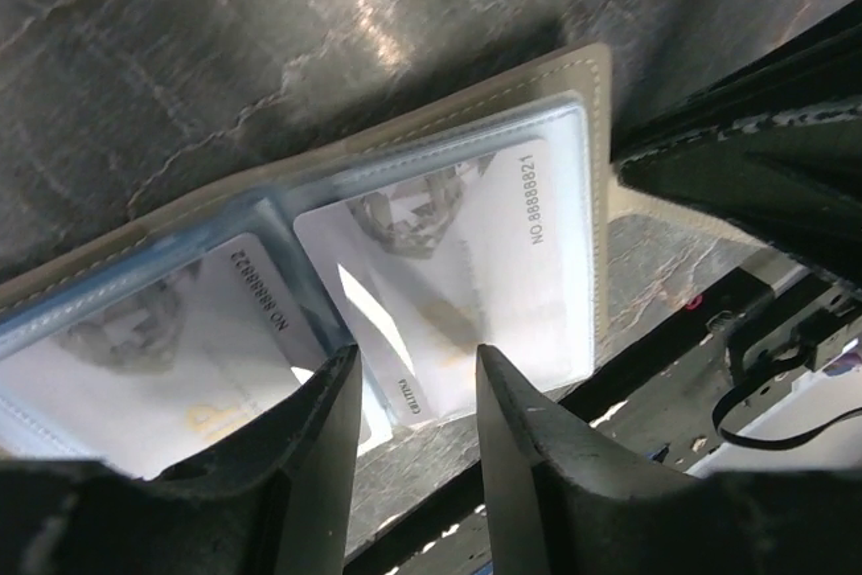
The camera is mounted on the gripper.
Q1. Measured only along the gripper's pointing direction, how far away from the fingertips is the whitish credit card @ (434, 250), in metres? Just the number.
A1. 0.009

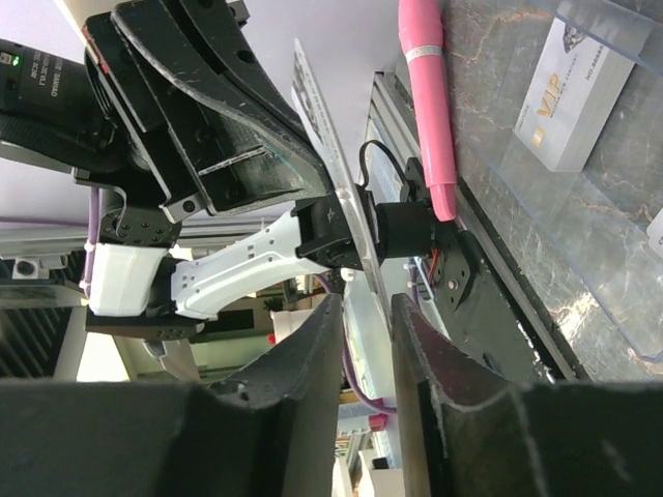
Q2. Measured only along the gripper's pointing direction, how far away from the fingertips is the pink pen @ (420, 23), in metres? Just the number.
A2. 0.381

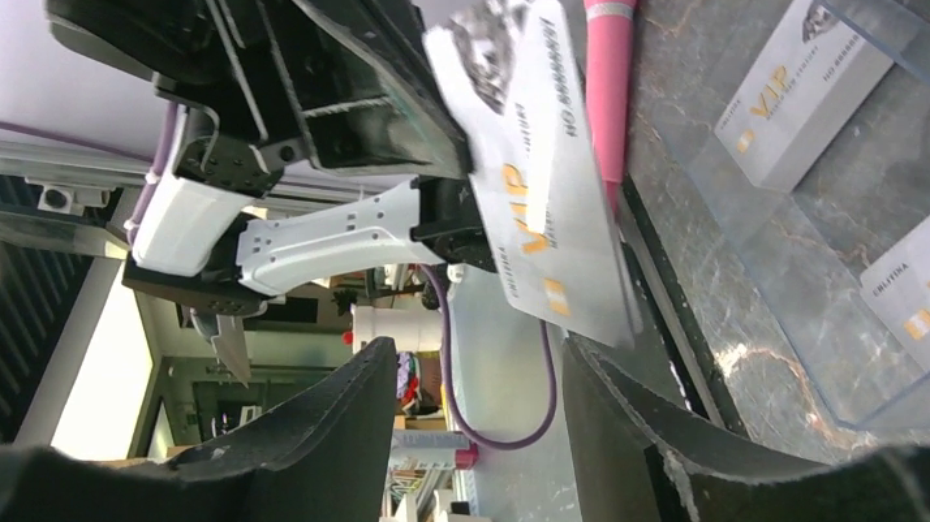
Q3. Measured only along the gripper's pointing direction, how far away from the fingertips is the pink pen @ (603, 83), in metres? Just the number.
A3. 0.331

